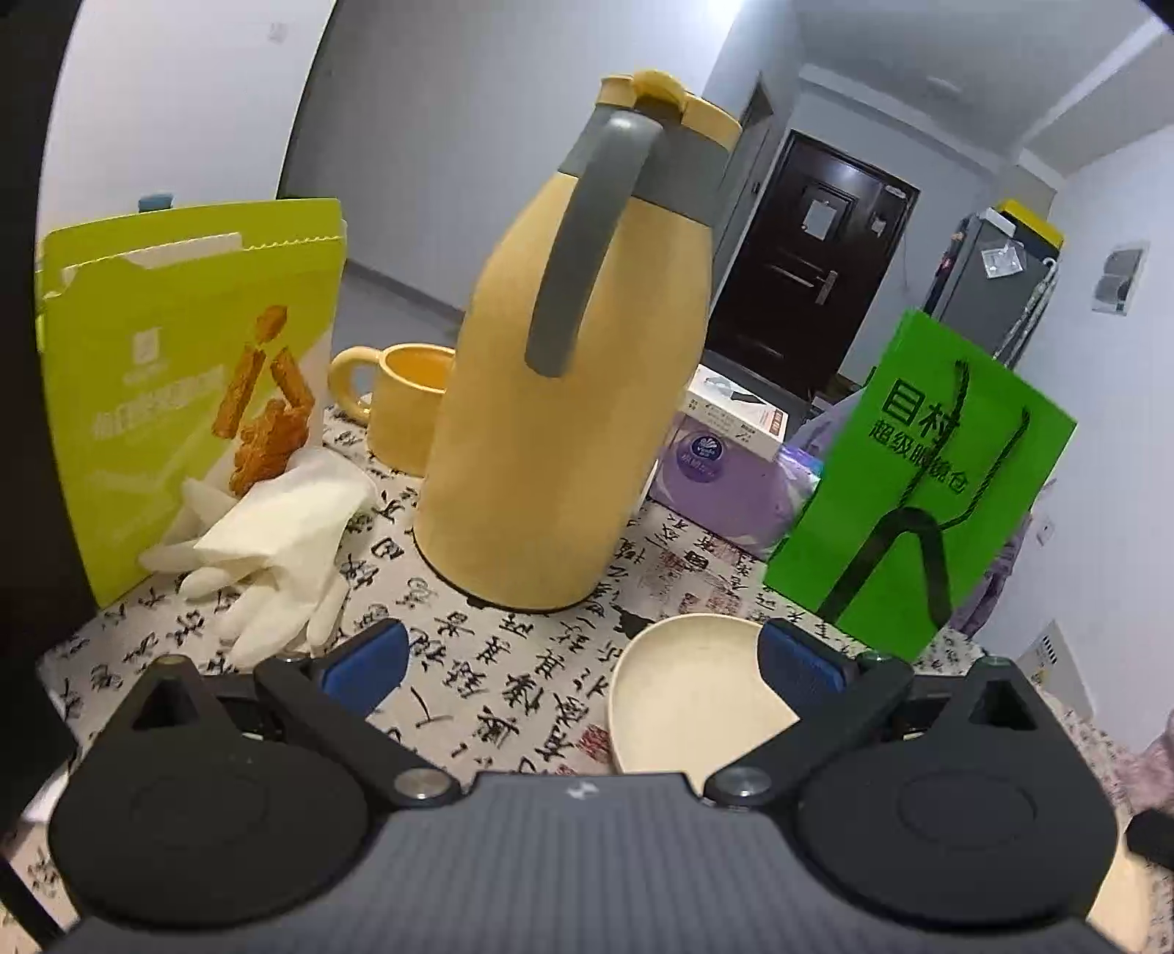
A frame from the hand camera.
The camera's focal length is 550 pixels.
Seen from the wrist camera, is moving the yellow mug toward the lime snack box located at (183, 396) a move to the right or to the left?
left
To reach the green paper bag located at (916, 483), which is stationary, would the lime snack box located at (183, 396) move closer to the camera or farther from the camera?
farther
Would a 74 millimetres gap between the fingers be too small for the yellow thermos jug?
Yes.
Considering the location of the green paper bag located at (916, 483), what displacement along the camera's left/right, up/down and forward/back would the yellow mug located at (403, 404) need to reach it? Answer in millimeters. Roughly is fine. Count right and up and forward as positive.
[+409, -60, -10]
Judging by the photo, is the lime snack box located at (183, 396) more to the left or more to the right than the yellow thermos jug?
left
